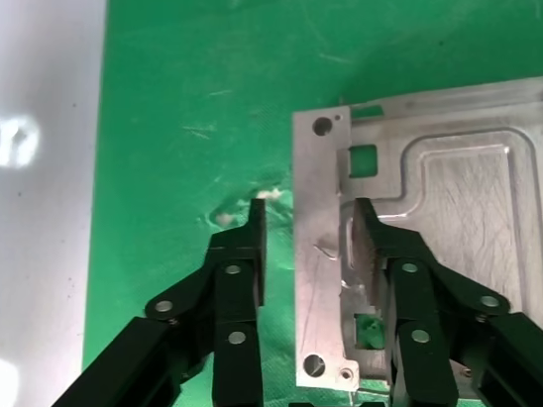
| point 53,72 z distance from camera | 15.8 inches |
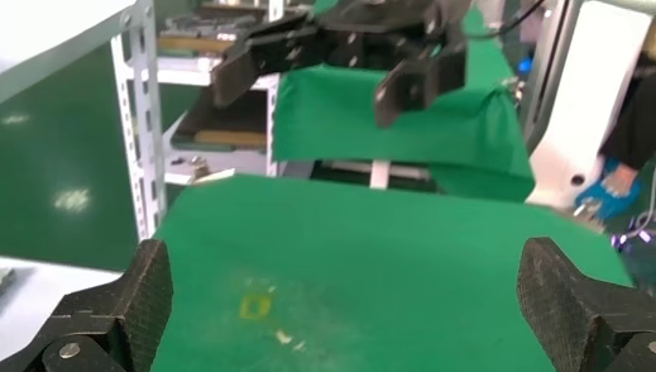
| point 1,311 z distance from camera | 25.2 inches |
